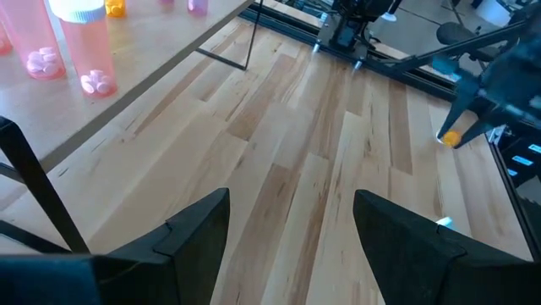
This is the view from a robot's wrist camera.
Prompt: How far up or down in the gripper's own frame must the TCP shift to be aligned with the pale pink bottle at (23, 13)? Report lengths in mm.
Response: Up by 79 millimeters.

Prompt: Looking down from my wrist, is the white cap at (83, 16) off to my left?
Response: Yep.

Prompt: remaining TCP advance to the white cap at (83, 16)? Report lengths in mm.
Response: ~77 millimeters.

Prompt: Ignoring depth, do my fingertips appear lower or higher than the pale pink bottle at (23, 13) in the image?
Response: Lower.

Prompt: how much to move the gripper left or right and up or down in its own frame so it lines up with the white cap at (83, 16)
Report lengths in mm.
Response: Left by 119 millimeters and up by 77 millimeters.

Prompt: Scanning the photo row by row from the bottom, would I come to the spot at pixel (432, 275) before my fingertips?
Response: Yep.

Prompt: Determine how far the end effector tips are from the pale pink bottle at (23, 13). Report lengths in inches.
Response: ~7.5 inches.

